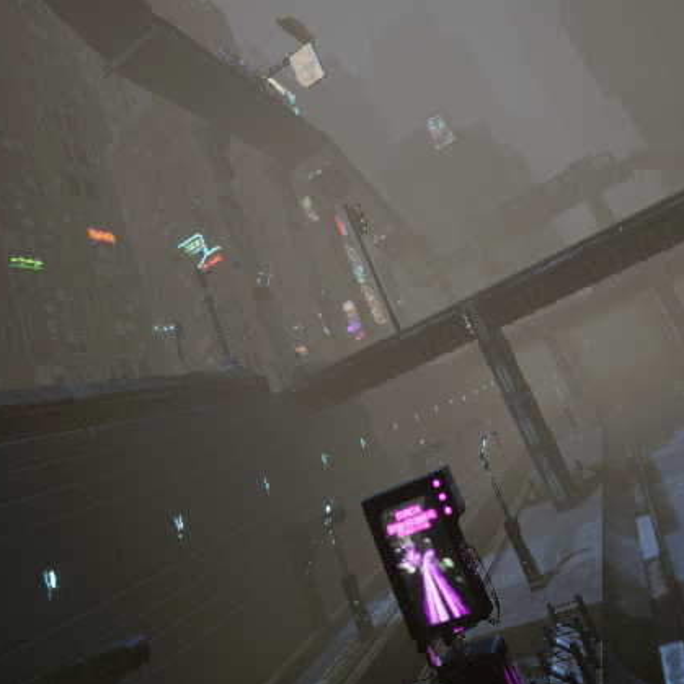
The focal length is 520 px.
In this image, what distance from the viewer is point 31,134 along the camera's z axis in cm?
4077

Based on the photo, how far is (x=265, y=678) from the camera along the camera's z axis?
24.4 m

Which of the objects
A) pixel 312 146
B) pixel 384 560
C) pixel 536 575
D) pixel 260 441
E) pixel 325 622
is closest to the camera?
pixel 384 560

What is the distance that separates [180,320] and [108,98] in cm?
2623

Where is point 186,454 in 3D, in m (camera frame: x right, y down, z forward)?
(-6.78, 4.88, 25.19)

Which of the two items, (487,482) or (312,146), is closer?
(487,482)

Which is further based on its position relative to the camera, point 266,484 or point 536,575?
point 266,484

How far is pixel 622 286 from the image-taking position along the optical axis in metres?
55.3

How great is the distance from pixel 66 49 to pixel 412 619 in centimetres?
5503

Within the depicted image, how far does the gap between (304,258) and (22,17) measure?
3042 cm

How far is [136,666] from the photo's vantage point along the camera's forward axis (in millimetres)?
15954

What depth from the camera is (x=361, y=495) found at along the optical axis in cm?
3611

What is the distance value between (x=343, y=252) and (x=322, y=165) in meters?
10.9

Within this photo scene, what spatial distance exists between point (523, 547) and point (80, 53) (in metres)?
65.5

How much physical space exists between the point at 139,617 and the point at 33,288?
72.4ft

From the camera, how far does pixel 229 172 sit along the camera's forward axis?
4774cm

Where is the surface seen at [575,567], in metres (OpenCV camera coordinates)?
(8.91, 8.39, 19.82)

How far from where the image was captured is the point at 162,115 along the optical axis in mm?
53716

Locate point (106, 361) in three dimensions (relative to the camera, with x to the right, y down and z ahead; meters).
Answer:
(-15.44, 1.02, 37.40)

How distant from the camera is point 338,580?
30.8 metres

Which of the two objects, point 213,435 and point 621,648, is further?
point 213,435

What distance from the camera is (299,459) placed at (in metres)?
32.3

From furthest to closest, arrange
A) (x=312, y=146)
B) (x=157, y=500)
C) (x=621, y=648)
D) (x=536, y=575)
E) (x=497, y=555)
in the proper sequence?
(x=312, y=146) → (x=497, y=555) → (x=157, y=500) → (x=536, y=575) → (x=621, y=648)
